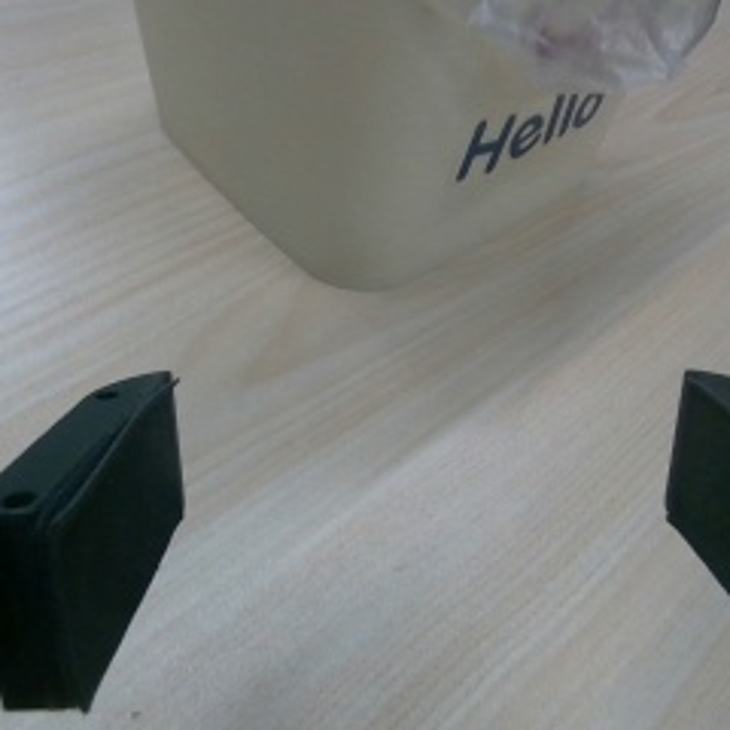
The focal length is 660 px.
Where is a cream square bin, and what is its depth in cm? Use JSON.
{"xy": [366, 126], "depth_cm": 17.3}
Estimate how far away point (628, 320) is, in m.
0.23
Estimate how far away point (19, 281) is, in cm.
20.9
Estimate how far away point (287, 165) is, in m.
0.20
